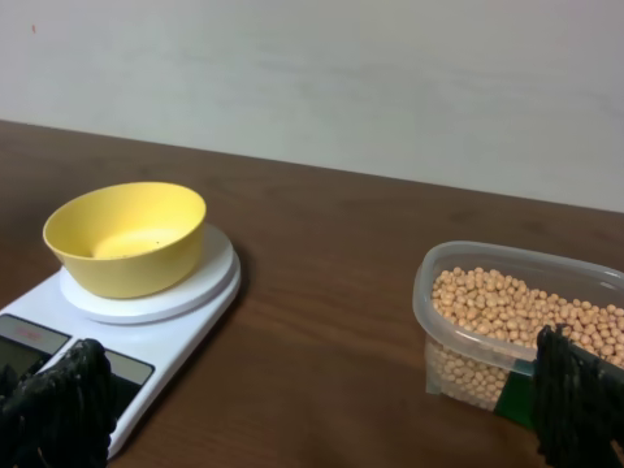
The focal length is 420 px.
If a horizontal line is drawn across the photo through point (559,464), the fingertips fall above it.
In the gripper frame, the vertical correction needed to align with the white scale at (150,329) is 12.1 cm down.
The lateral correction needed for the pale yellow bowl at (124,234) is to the left.
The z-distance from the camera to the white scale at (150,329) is 30.7 cm.
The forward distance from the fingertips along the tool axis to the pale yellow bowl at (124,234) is 26.0 cm.
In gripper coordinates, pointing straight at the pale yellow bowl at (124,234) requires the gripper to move down.
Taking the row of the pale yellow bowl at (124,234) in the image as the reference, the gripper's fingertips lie below it.
